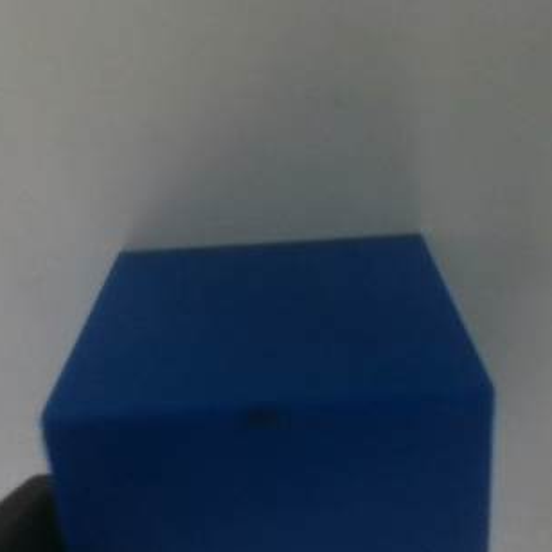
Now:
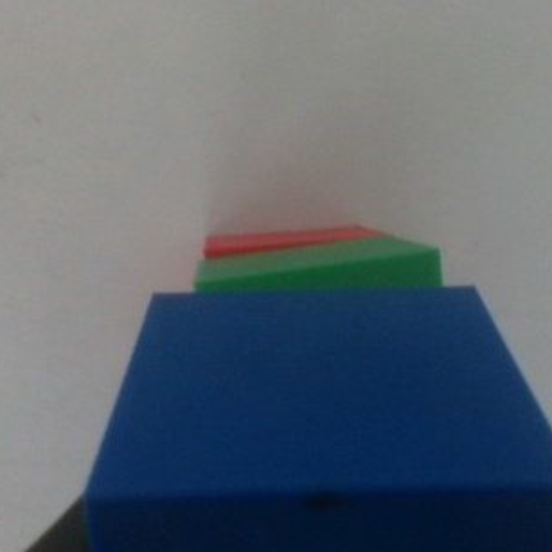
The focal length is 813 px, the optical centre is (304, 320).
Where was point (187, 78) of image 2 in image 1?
out of view
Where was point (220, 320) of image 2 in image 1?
moved
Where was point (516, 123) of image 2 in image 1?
out of view
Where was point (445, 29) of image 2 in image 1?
out of view
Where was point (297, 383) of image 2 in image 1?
moved
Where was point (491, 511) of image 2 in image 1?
on the gripper
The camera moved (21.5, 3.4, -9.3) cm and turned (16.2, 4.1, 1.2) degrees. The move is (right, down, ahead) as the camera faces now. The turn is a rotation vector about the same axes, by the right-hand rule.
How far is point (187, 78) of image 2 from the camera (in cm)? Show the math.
In image 1: out of view, so can't triangulate
Depth by eye: about 24.5 cm
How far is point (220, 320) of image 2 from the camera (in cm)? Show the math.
In image 1: it moved, so can't triangulate
Depth by eye: about 13.2 cm
